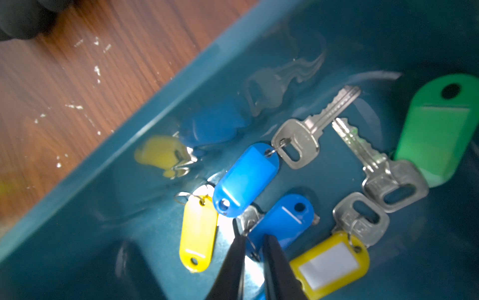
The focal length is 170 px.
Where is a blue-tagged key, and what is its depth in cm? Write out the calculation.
Location: (282, 223)
Opposite edges: (265, 215), (291, 241)
Size in pixels = √((291 - 265)² + (241 - 215)²) = 37 px
Actual size ≈ 1.8 cm
Depth = focal length × actual size / size in pixels = 170 × 1.8 / 37 = 8.3 cm
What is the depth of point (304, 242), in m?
0.095
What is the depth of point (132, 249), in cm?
11.4
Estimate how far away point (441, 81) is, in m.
0.072
